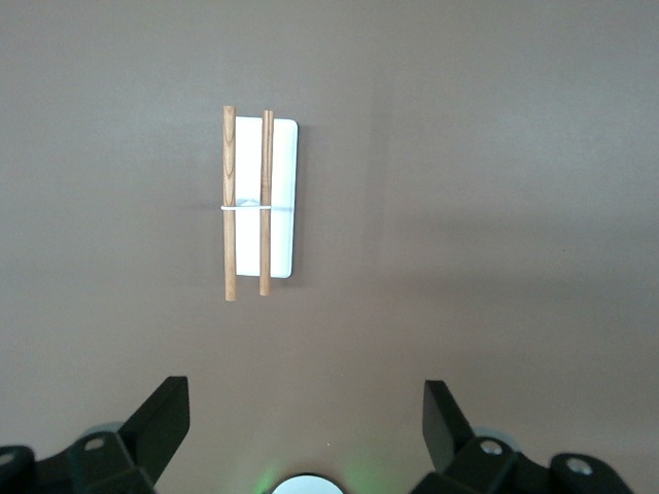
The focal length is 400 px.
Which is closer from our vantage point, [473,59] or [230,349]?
[473,59]

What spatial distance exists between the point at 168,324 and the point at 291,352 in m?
0.21

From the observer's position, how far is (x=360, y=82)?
0.57m

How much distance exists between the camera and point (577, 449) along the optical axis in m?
0.69

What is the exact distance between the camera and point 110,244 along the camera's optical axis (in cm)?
63.1

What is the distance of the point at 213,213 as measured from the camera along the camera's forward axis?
61.8 cm

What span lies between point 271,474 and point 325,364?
238mm

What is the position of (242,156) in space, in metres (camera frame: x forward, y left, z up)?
(0.597, 0.135, 0.142)

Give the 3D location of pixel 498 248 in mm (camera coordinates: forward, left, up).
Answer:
(620, -259, 5)

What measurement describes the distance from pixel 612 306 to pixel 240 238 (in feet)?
1.97

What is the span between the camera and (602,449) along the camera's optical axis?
2.248 feet

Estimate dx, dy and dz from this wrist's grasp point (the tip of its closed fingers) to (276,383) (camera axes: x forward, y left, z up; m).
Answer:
(0.510, 0.085, -0.161)

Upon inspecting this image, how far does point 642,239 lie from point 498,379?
312 millimetres

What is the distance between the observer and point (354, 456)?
700 mm

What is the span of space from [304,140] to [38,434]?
69.4 cm

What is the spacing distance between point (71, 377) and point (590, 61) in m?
0.96

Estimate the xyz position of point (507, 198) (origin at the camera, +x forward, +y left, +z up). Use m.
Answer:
(0.604, -0.265, 0.081)

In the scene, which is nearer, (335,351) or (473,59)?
(473,59)

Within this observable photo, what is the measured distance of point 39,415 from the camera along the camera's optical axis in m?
0.69

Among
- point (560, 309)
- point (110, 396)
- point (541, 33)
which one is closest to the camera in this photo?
point (541, 33)

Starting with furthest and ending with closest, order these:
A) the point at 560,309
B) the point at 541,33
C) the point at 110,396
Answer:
the point at 110,396
the point at 560,309
the point at 541,33

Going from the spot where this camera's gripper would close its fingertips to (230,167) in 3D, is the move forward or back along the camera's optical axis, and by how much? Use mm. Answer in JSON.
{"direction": "forward", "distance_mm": 312}

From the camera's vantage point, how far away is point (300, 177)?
604 millimetres

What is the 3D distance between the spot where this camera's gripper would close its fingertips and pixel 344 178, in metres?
0.47

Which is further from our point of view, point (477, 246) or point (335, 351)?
point (335, 351)

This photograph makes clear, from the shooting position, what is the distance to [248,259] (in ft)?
2.06

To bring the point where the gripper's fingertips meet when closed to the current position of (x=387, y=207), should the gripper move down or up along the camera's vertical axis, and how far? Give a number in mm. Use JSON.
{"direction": "up", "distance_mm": 130}
